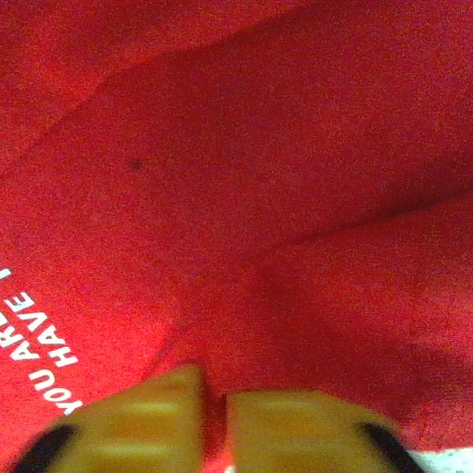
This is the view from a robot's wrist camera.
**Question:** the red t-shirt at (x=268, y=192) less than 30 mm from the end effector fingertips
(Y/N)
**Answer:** N

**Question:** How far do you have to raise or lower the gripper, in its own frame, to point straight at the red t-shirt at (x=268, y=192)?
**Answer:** 44 mm up

